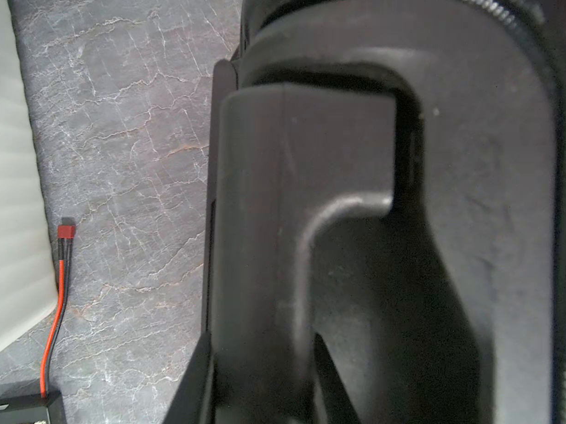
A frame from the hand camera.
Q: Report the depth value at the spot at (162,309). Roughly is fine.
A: Roughly 28 cm from the viewpoint.
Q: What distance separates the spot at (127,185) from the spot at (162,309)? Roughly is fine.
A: Straight line: 11 cm.
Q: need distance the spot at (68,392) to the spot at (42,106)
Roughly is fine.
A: Close to 25 cm.
